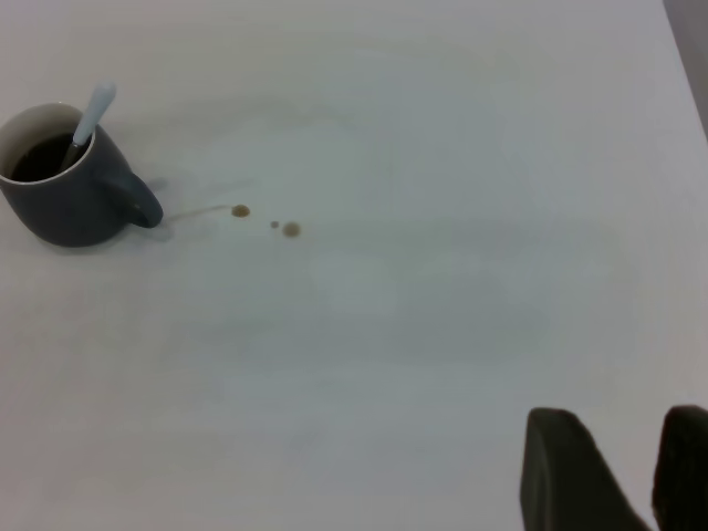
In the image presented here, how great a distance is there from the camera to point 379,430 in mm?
479

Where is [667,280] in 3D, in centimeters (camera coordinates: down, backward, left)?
(0.7, -53.7, -25.3)

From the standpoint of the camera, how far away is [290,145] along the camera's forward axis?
2.014 feet

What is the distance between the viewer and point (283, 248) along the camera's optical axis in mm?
558

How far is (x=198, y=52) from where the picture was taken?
0.68 meters

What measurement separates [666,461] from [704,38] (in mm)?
749

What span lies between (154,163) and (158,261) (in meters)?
0.10

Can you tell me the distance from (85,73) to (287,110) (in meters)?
0.20

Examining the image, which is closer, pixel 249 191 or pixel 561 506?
pixel 561 506

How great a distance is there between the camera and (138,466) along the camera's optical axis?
47.0 centimetres

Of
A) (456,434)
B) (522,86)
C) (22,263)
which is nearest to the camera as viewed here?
(456,434)

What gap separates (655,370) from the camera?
19.67 inches

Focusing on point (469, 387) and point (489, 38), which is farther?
point (489, 38)

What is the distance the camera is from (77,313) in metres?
0.53

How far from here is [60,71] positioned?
66.5 centimetres

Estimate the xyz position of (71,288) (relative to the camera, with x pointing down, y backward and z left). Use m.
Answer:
(0.014, -0.543, 0.221)

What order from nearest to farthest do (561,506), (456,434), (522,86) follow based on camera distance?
1. (561,506)
2. (456,434)
3. (522,86)

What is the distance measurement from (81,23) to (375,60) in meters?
0.31

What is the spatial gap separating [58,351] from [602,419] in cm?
40.4

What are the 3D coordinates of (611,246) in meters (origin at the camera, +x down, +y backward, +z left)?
(-0.021, -0.554, -0.215)

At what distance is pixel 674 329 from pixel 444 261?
0.18m

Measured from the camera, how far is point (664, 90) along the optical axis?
0.64 metres

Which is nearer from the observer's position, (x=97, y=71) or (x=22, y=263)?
(x=22, y=263)
